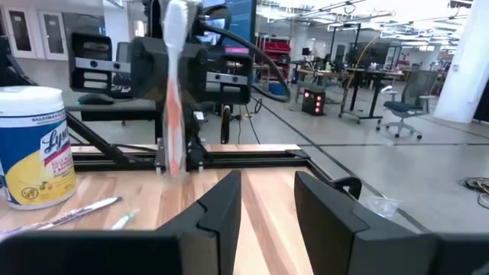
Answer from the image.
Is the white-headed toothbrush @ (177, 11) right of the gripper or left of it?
Left

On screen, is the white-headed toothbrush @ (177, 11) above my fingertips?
Yes

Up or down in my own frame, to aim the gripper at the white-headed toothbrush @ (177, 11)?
Up

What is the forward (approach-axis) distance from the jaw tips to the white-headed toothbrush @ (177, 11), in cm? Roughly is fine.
7 cm

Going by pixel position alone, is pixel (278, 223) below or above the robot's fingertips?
Below

